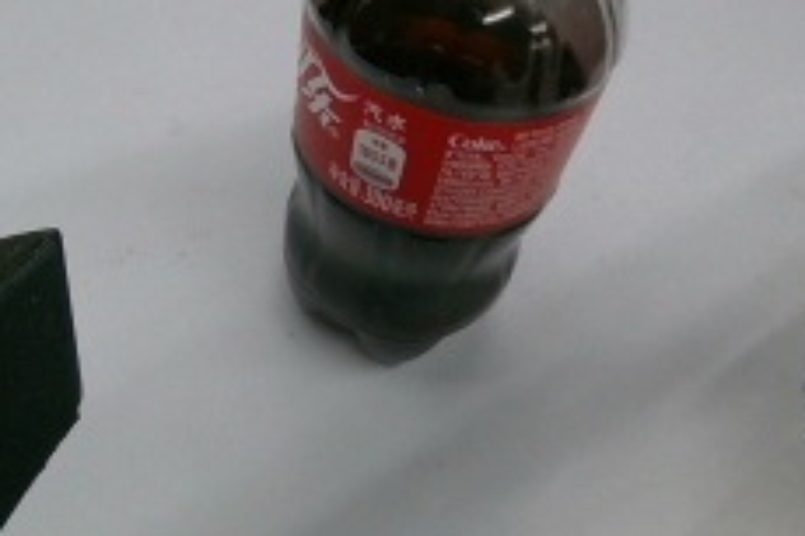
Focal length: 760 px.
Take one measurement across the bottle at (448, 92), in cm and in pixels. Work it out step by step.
Real size ~ 5.7 cm
Edge pixels: (297, 80), (594, 104)
Size in the image = sqrt((594 - 297)**2 + (104 - 80)**2) = 298 px
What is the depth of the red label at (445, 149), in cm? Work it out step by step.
Real size ~ 5.5 cm
Edge pixels: (298, 111), (559, 179)
Size in the image = sqrt((559 - 298)**2 + (179 - 111)**2) = 270 px
Depth = focal length * real size / size in the image = 760 * 5.5 / 270 = 15.5 cm
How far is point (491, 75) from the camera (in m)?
0.131
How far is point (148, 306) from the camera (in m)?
0.207
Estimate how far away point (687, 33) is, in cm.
31.7
